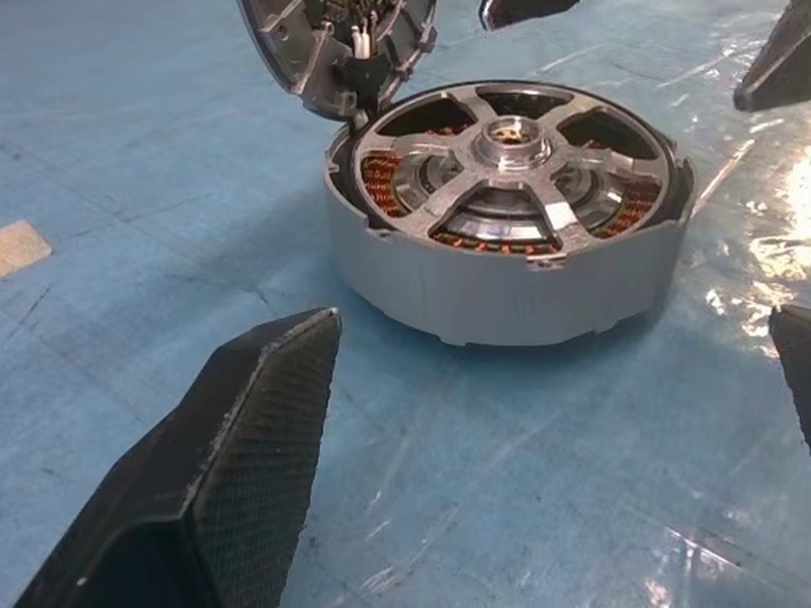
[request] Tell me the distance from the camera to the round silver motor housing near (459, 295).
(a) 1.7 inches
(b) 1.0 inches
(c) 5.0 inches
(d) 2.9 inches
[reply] (c) 5.0 inches
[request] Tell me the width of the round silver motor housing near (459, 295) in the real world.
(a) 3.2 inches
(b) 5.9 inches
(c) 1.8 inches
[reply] (a) 3.2 inches
